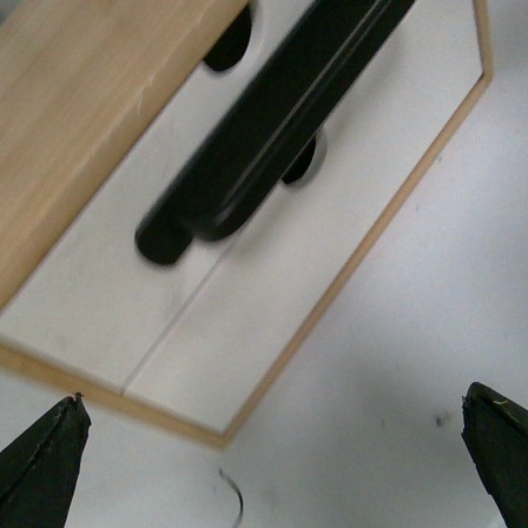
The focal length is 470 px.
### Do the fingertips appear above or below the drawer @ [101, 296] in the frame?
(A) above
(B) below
B

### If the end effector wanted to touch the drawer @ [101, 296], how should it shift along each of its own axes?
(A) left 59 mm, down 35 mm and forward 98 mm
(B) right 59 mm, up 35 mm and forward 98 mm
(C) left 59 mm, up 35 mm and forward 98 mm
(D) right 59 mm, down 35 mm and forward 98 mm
A

